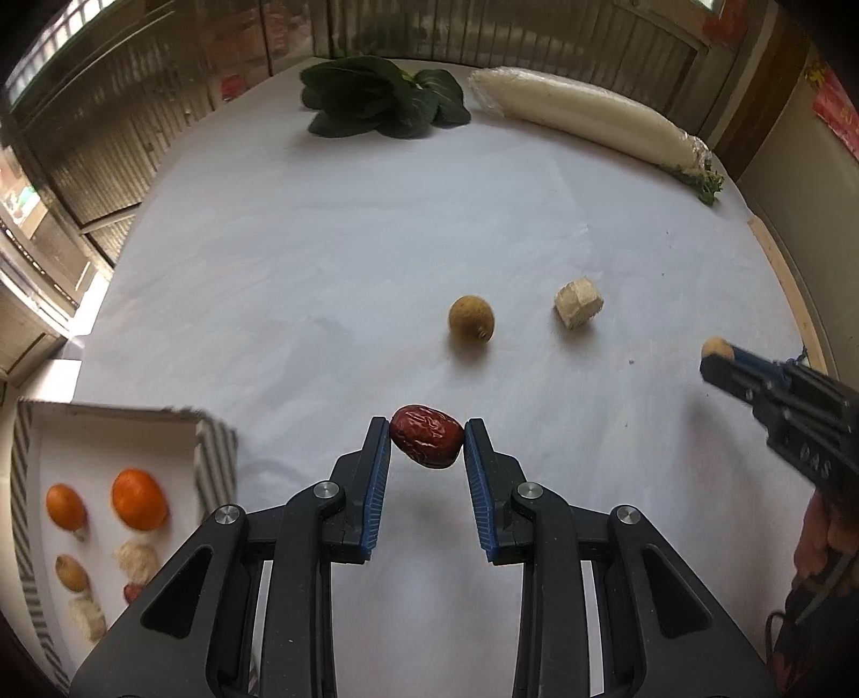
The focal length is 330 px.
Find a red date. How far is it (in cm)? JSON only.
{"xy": [430, 437], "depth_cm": 11.1}
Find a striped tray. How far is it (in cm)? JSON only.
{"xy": [162, 437], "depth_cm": 13.2}
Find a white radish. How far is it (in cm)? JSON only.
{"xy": [591, 112], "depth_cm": 24.5}
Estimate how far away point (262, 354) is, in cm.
16.4
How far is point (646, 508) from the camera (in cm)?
13.7
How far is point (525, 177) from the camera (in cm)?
23.8
